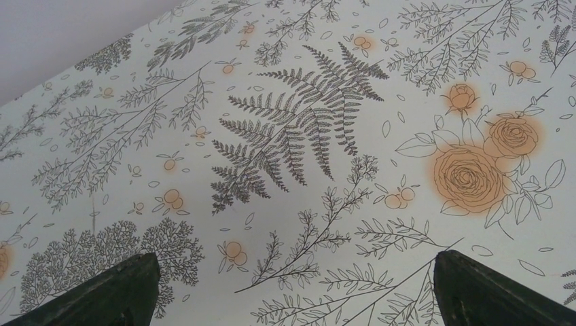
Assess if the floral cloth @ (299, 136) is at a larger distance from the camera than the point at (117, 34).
Nope
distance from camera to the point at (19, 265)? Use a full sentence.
The estimated depth of the point at (19, 265) from the camera is 20.6 centimeters.
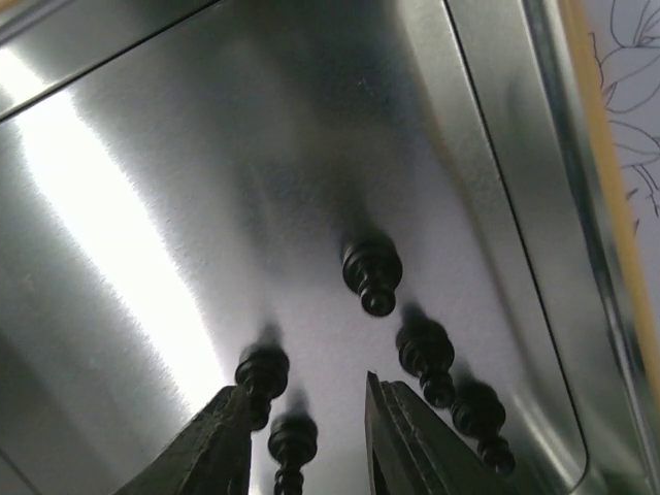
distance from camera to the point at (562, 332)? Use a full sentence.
The estimated depth of the point at (562, 332) from the camera is 13.0 centimeters.
